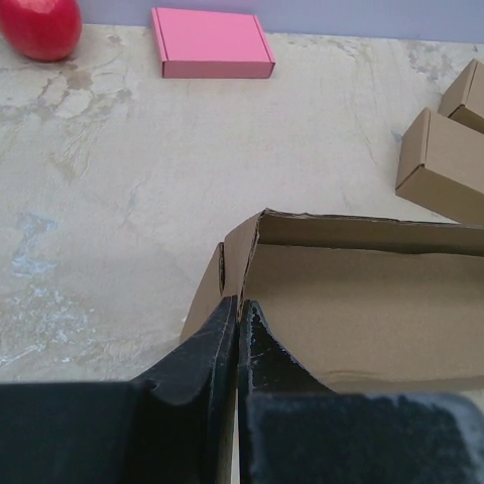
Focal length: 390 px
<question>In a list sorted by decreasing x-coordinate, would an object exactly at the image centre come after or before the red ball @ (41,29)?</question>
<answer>before</answer>
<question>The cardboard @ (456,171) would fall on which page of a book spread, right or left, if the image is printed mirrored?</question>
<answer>left</answer>
